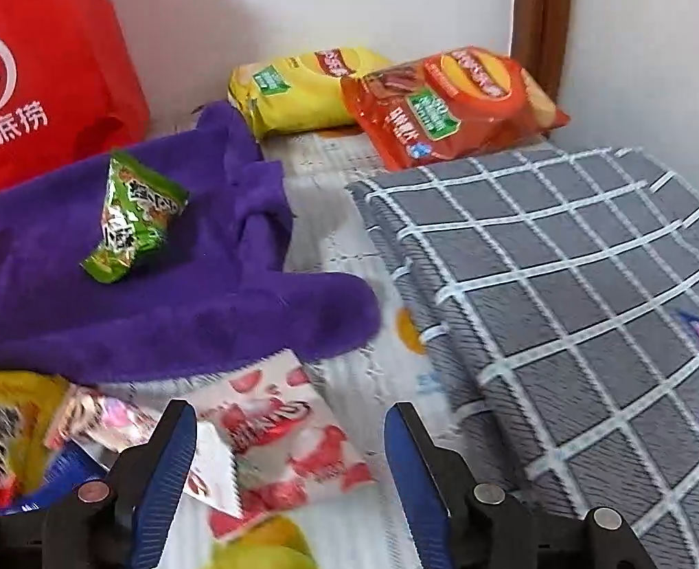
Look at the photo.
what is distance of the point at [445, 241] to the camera Approx. 8.3 inches
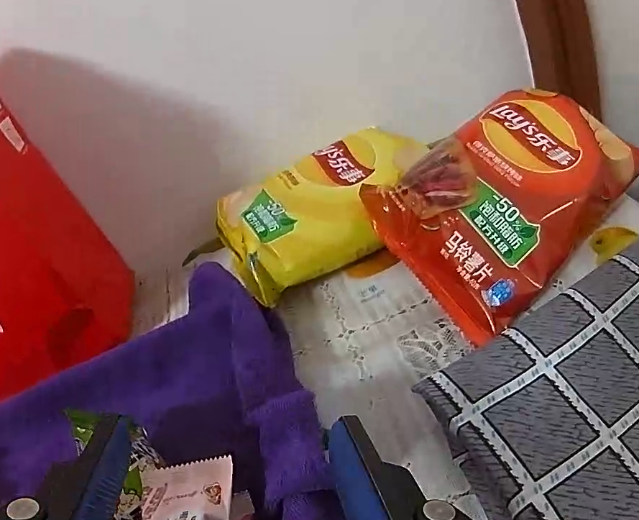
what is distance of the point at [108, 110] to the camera Approx. 12.5 inches
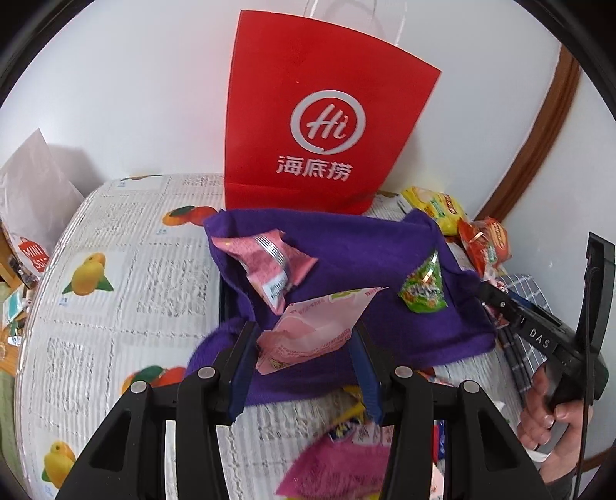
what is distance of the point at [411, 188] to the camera Approx. 16.1 inches
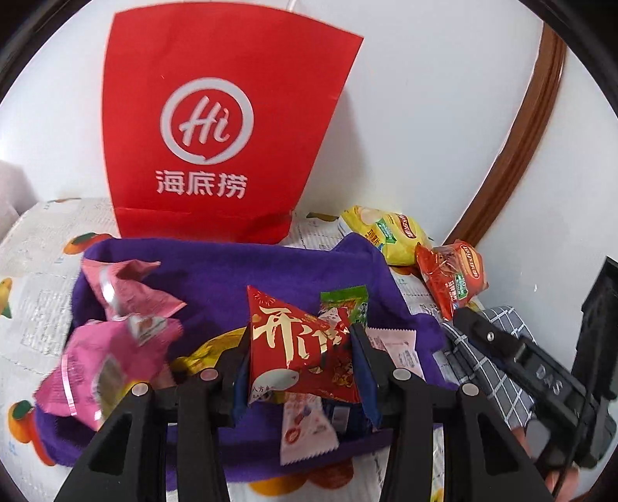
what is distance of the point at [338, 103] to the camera Approx. 11.7 inches
